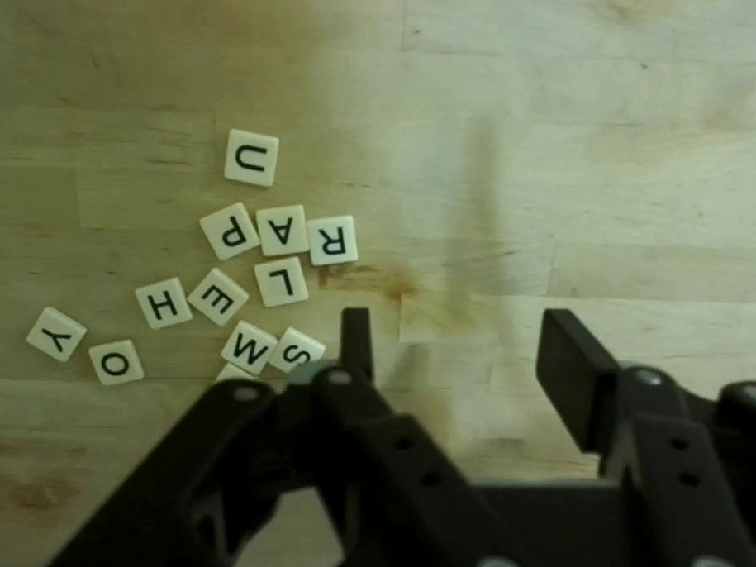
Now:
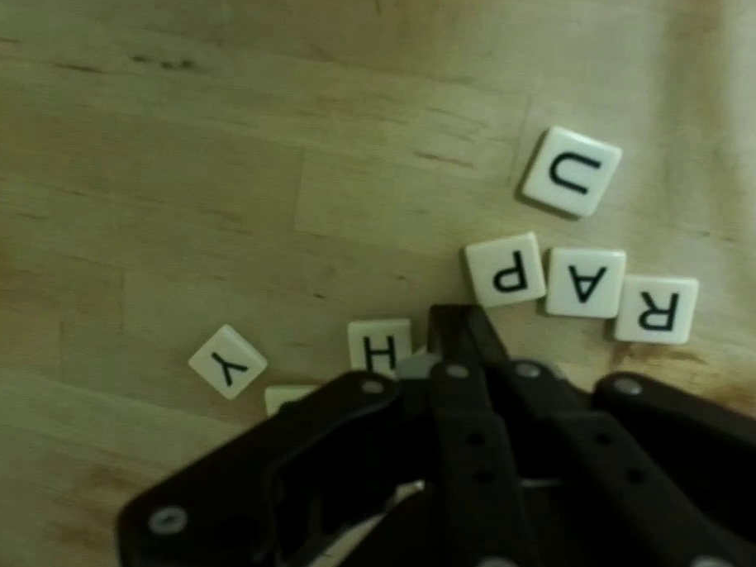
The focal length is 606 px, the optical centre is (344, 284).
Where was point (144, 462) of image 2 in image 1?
[12, 427]
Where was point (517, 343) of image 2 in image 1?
[253, 281]
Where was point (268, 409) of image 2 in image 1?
[95, 363]
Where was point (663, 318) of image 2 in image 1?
[338, 245]
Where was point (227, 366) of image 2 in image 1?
[56, 337]
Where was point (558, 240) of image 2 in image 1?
[260, 205]
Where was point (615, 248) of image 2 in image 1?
[296, 203]
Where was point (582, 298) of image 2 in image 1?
[283, 241]
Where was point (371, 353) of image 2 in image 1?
[156, 306]
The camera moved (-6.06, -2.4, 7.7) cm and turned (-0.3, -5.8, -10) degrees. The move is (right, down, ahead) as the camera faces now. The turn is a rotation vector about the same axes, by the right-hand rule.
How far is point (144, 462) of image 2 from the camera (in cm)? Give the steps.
Match in image 1: (12, 427)
Lens distortion: small
With the camera's turn undone = (12, 427) rotated by (0.3, 5.8, 10) degrees = (70, 365)
Disparity in y = 365 - 462 = -97 px
Pixels from centre = 365 - 284 = 81 px
Depth = (focal length * move down - pixels from centre * move ahead) / disparity = (606 * (-2.4) - 81 * 7.7) / (-97) = (-1454.4 - 623.7) / (-97) = -2078.1 / (-97) = 21.4 cm
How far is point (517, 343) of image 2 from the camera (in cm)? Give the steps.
Match in image 1: (253, 281)
Lens distortion: small
With the camera's turn undone = (253, 281) rotated by (0.3, 5.8, 10) degrees = (317, 268)
Disparity in x = 317 - 517 = -200 px
Pixels from centre = 317 - 344 = -27 px
Depth = (focal length * move right - pixels from centre * move ahead) / disparity = (606 * (-6.06) - (-27) * 7.7) / (-200) = (-3672.36 - (-207.9)) / (-200) = -3464.46 / (-200) = 17.3 cm
